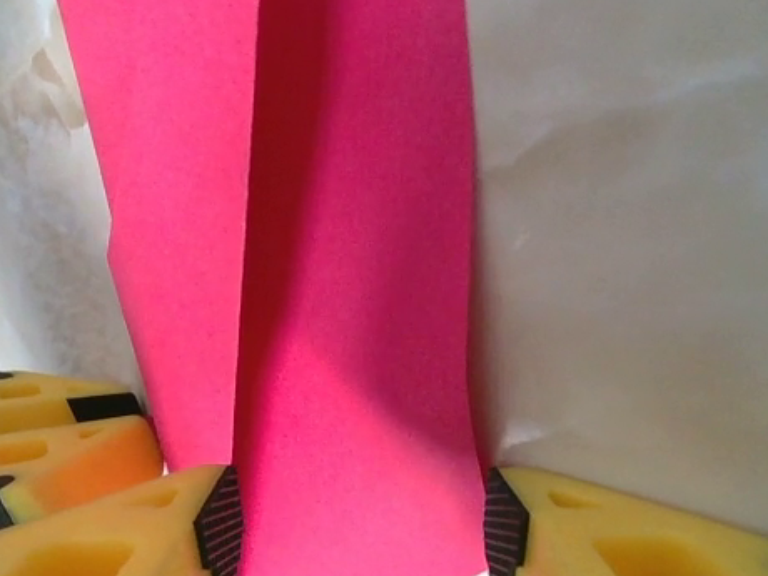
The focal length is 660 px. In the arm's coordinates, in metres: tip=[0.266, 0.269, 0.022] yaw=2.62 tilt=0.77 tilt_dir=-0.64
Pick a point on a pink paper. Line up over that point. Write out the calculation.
Pink paper: pixel (363, 490)
Going straight down, the gripper lands at: (412, 460)
Error right in the picture ≈ -0.010 m
Error up in the picture ≈ -0.011 m
Picture right, in the arm's axes = (cos(yaw), sin(yaw)) = (cos(2.62), sin(2.62)) = (-0.867, 0.498)
Picture up, in the arm's axes = (-sin(yaw), cos(yaw)) = (-0.498, -0.867)
Move = error right * picture right + error up * picture up = -0.010 * (-0.867, 0.498) + (-0.011) * (-0.498, -0.867) = (0.014, 0.005) m
Goal = tip + move = (0.266, 0.269) + (0.014, 0.005) = (0.280, 0.274) m
Distance to move = sqrt(0.014^2 + 0.005^2) = 0.015 m
Lined up before moving (within 0.02 m)? 0.015 < 0.02, so yes
